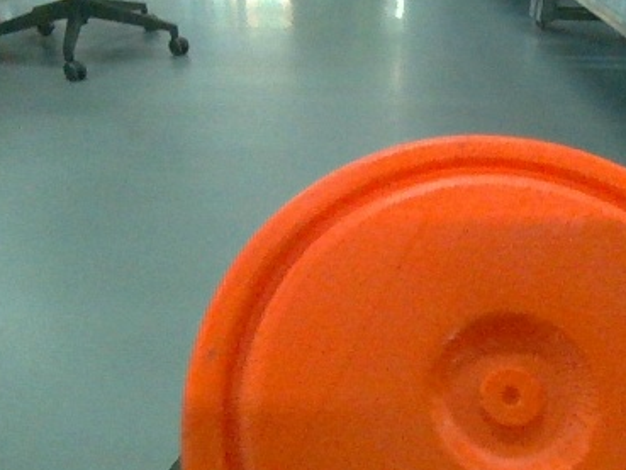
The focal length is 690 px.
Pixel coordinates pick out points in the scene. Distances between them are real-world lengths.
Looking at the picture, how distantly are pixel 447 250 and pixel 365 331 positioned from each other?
1.1 centimetres

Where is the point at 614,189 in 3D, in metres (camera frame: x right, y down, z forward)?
(0.029, -0.005, 0.064)

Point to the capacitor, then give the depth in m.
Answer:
[513, 402], 0.066 m

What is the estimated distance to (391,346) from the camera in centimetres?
6.7

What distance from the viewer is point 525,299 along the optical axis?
6.6cm

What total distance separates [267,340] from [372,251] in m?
0.014

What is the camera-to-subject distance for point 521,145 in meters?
0.067

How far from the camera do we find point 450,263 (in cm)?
6.6

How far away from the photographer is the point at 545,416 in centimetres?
6.6

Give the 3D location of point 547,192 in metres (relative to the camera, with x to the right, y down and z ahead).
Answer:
(0.023, -0.004, 0.065)

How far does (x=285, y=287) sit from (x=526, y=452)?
2.9 centimetres

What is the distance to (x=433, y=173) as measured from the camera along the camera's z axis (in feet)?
0.218

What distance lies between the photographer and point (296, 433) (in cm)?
6.8

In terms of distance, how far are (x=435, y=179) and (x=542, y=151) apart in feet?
0.037

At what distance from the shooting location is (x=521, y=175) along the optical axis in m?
0.065
